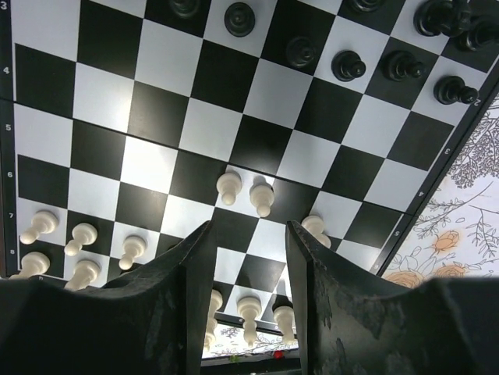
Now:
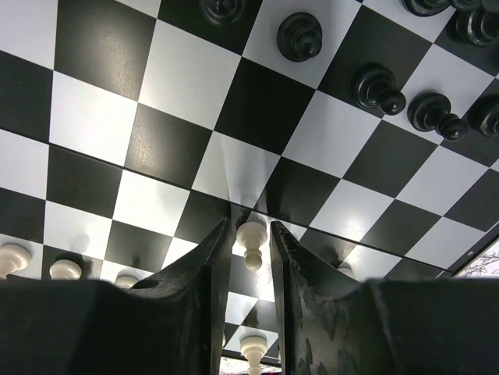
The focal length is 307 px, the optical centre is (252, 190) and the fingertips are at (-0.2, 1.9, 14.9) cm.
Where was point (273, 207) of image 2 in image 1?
[244, 160]
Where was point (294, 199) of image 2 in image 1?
[260, 152]
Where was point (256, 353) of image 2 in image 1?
[251, 311]
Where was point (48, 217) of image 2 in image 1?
[71, 183]
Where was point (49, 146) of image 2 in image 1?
[73, 121]
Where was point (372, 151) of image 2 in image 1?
[312, 104]
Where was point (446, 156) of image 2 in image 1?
[372, 103]
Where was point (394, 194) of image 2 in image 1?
[339, 140]
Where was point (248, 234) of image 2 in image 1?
[225, 182]
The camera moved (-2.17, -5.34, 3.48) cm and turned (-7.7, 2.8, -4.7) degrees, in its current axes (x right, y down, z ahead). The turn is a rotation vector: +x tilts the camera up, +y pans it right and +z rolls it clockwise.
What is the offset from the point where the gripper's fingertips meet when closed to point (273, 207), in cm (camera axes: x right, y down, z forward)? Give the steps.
Match in image 1: (244, 160)
Lens distortion: small
With the camera's turn undone = (244, 160) rotated by (7.7, -2.8, 4.7) degrees = (233, 116)
Disparity in y = 116 - 207 = -91 px
Pixels from centre = 116 - 190 = -74 px
Depth = (focal length * move down - pixels from centre * move ahead) / disparity = (307 * (-5.34) - (-74) * 3.48) / (-91) = (-1639.38 - (-257.52)) / (-91) = -1381.86 / (-91) = 15.2 cm
Right of the camera = (x - centre x) * depth / focal length = (273 - 252) * 15.2 / 307 = 1.0 cm
Down from the camera = (y - centre y) * depth / focal length = (207 - 190) * 15.2 / 307 = 0.8 cm
Offset = (right, down, depth) - fingertips = (1.0, 0.8, 15.2) - (-0.2, 1.9, 14.9) = (1.2, -1.1, 0.3) cm
Between the fingers? maybe
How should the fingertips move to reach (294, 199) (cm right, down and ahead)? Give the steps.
Match in image 1: (260, 152)
Lens distortion: small
With the camera's turn undone = (260, 152) rotated by (7.7, -2.8, 4.7) degrees = (250, 109)
Disparity in y = 109 - 199 = -90 px
Pixels from centre = 109 - 190 = -81 px
Depth = (focal length * move down - pixels from centre * move ahead) / disparity = (307 * (-5.34) - (-81) * 3.48) / (-90) = (-1639.38 - (-281.88)) / (-90) = -1357.5 / (-90) = 15.1 cm
Right of the camera = (x - centre x) * depth / focal length = (294 - 252) * 15.1 / 307 = 2.1 cm
Down from the camera = (y - centre y) * depth / focal length = (199 - 190) * 15.1 / 307 = 0.4 cm
Offset = (right, down, depth) - fingertips = (2.1, 0.4, 15.1) - (-0.2, 1.9, 14.9) = (2.3, -1.5, 0.2) cm
Between the fingers? maybe
